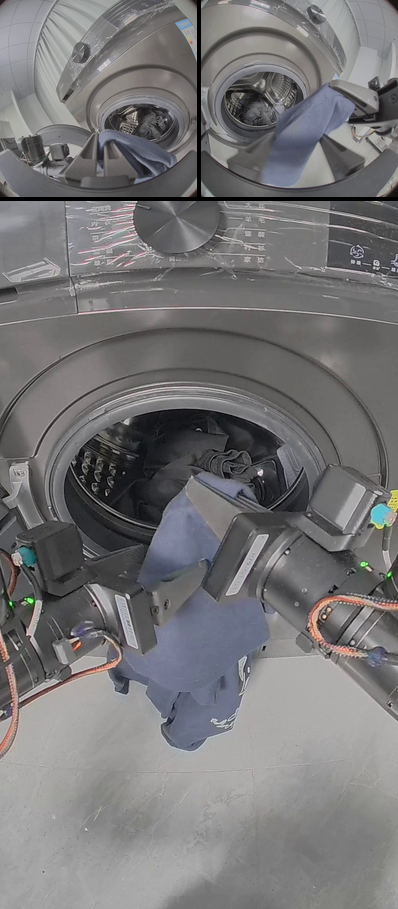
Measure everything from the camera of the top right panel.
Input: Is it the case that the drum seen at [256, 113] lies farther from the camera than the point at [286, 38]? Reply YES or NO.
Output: YES
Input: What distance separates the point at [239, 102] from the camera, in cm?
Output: Approximately 36.0 cm.
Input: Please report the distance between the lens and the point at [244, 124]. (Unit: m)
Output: Roughly 0.237 m from the viewpoint.
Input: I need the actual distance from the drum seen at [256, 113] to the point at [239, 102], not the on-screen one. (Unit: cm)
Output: It's about 18.7 cm.
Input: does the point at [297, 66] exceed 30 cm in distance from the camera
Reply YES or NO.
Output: NO
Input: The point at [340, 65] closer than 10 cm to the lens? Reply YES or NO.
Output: NO
